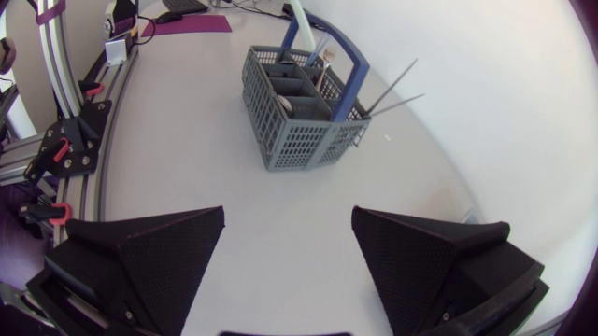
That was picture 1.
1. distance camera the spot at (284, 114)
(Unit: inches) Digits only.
10.0
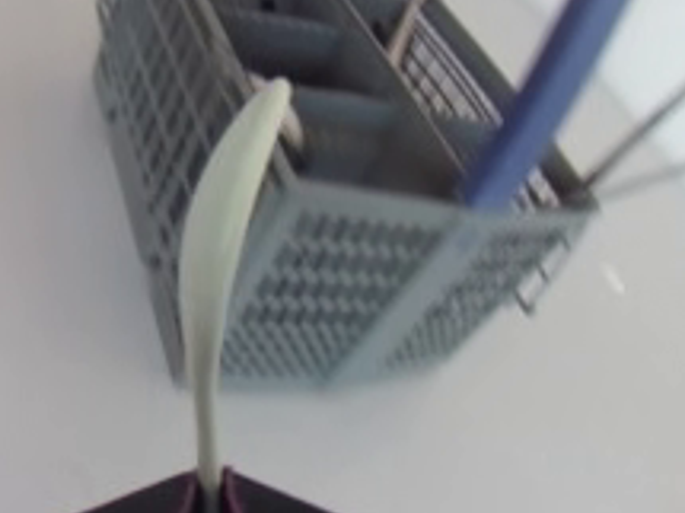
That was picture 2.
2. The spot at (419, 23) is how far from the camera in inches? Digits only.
14.4
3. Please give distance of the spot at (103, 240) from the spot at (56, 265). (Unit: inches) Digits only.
1.1
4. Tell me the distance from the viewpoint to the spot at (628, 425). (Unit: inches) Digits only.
15.9
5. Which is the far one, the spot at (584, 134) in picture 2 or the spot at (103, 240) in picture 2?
spot at (584, 134) in picture 2
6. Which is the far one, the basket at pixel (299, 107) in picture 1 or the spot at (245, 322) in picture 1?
basket at pixel (299, 107) in picture 1
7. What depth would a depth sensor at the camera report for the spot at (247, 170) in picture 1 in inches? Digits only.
13.1
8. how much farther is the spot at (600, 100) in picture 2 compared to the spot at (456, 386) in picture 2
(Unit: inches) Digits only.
15.6
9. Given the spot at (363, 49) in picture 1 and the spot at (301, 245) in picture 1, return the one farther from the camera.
spot at (363, 49) in picture 1
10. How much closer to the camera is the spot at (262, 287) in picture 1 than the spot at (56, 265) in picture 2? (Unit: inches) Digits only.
2.5
